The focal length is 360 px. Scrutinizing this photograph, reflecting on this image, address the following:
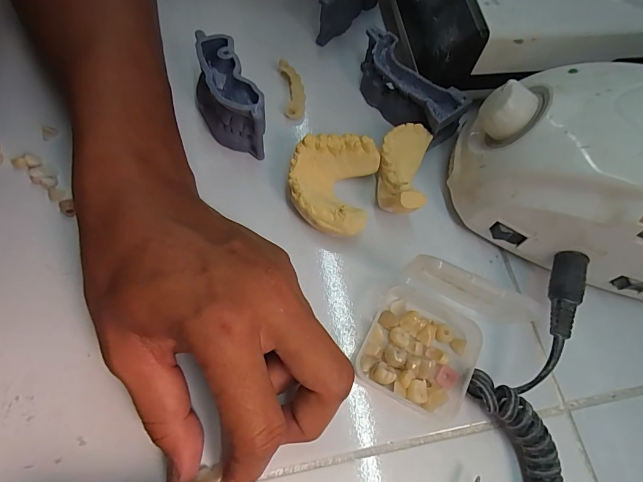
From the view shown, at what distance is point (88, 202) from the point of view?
0.545ft

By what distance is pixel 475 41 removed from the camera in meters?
0.211

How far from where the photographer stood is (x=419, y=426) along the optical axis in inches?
7.52

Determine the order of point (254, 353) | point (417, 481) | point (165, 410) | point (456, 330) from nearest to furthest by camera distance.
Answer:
point (254, 353)
point (165, 410)
point (417, 481)
point (456, 330)

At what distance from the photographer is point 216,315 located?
0.137m

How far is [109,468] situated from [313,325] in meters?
0.123

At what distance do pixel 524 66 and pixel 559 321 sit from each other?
0.515 feet

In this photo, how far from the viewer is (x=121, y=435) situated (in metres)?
0.181

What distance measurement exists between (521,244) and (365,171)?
10.2cm

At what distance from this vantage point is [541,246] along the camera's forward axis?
0.206 metres

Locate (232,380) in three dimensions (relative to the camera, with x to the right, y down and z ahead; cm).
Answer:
(-3.4, 5.3, 13.7)

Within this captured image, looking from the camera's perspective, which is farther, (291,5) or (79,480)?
(291,5)

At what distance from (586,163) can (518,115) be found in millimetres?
42

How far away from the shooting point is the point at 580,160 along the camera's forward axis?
0.565 ft

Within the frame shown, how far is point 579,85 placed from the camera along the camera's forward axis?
187mm

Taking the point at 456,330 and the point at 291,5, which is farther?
the point at 291,5

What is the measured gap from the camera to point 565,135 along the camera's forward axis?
0.583 feet

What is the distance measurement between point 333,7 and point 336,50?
0.030 metres

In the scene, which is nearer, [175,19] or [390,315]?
[390,315]

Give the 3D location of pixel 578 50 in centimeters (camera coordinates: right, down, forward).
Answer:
(15.8, -11.7, 22.4)

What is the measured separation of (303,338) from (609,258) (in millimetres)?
168

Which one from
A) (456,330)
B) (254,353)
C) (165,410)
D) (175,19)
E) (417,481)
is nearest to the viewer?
(254,353)

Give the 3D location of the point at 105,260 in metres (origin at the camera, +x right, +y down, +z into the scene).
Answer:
(-0.089, 0.008, 0.151)
